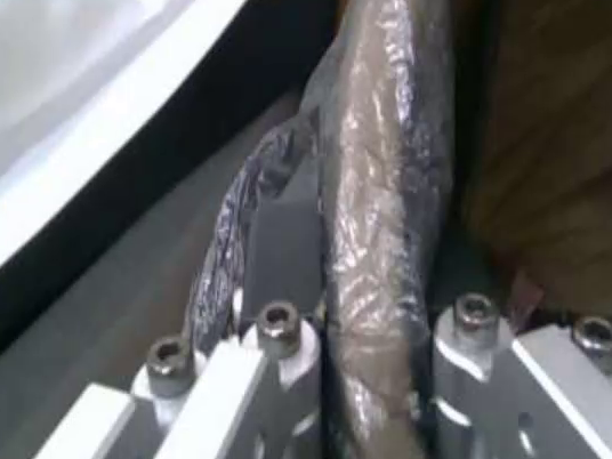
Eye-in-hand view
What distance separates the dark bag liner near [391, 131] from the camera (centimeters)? 10.8cm.
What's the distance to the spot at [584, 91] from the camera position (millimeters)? The spot at [584, 91] sits about 192mm away.
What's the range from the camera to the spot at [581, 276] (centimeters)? Its depth is about 22.3cm.
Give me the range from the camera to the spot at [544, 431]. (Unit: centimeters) Estimated at 8.1cm.
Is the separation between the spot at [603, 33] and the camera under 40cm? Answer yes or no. Yes.
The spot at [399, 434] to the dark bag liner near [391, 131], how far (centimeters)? It comes to 4.2cm.
